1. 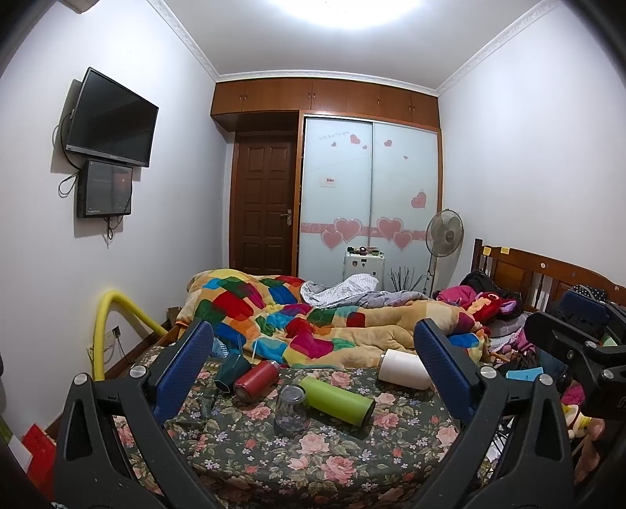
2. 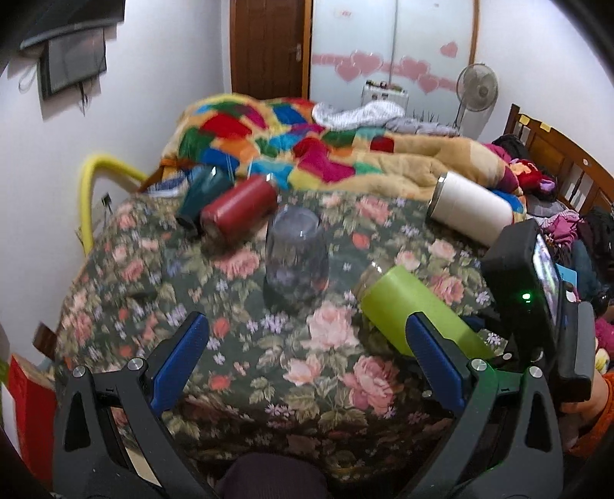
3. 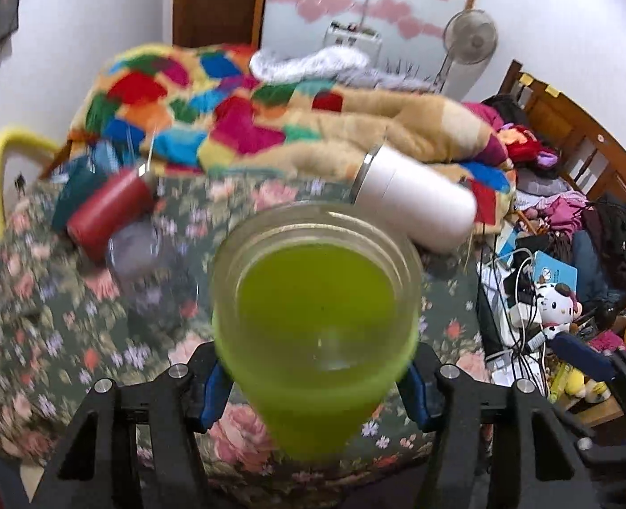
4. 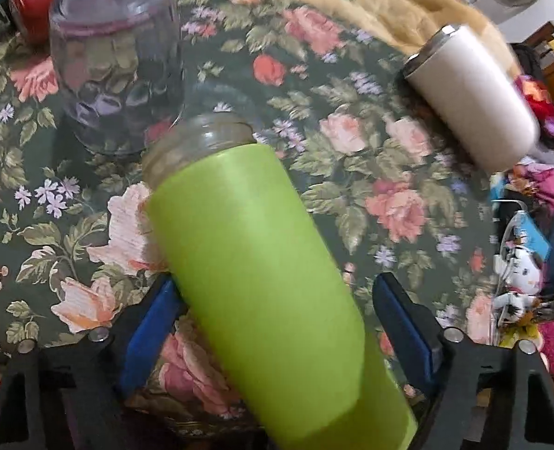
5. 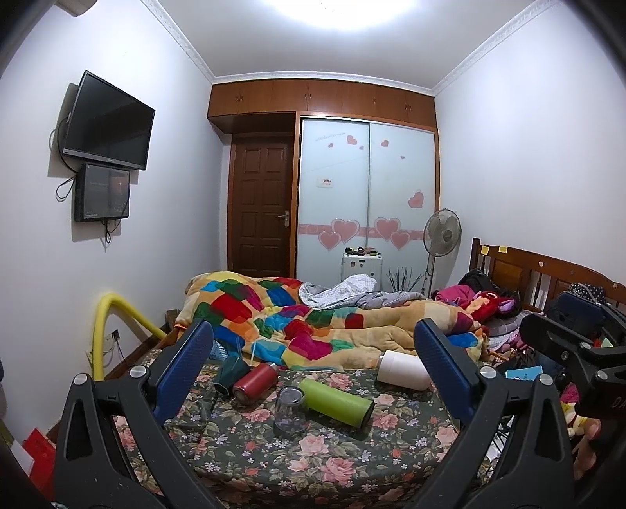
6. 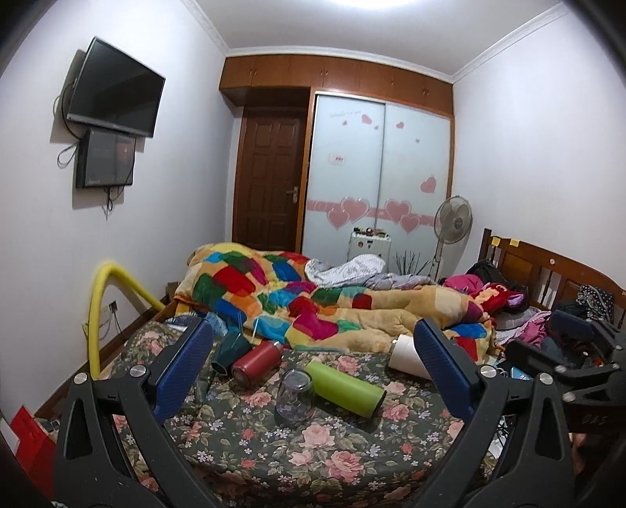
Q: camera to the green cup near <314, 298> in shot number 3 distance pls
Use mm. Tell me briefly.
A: Estimated at 84 mm.
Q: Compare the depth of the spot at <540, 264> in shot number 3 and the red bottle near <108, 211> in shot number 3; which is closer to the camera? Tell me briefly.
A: The red bottle near <108, 211> in shot number 3 is the nearer one.
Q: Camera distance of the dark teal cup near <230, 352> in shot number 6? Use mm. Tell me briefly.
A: Roughly 450 mm from the viewpoint.
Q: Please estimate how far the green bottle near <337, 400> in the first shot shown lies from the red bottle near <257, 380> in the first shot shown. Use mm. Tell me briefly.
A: Around 184 mm, point to point.
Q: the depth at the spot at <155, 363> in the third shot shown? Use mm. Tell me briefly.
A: The spot at <155, 363> in the third shot shown sits about 206 mm away.
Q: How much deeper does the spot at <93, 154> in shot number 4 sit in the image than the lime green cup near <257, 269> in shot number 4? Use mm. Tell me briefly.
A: The spot at <93, 154> in shot number 4 is 41 mm farther back.
